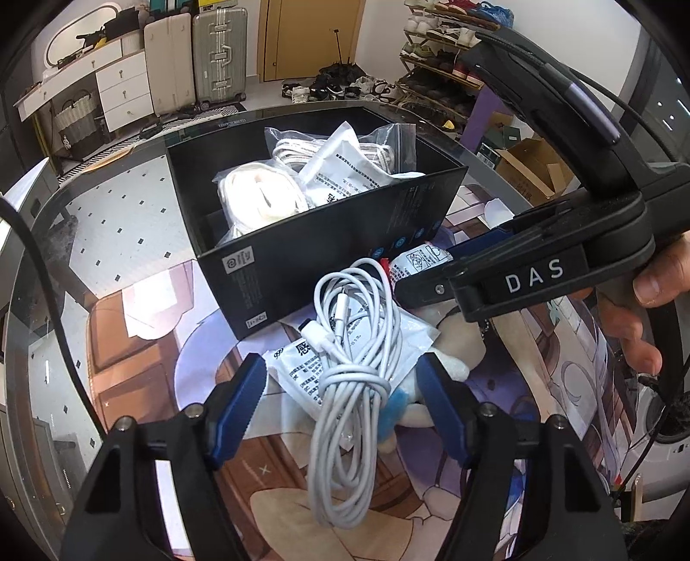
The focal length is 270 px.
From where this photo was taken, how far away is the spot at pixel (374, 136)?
In camera coordinates, the spot at pixel (374, 136) has a depth of 0.183 metres.
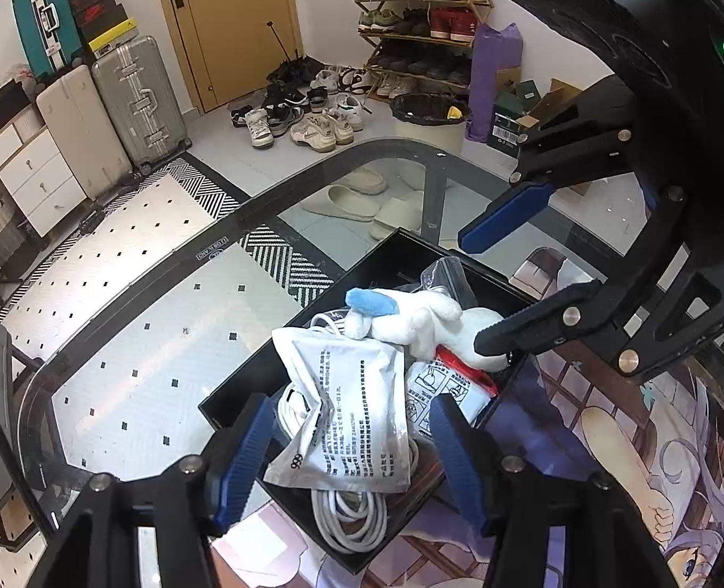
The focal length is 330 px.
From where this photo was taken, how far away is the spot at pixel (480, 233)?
In camera coordinates, the spot at pixel (480, 233) has a depth of 0.164 metres.
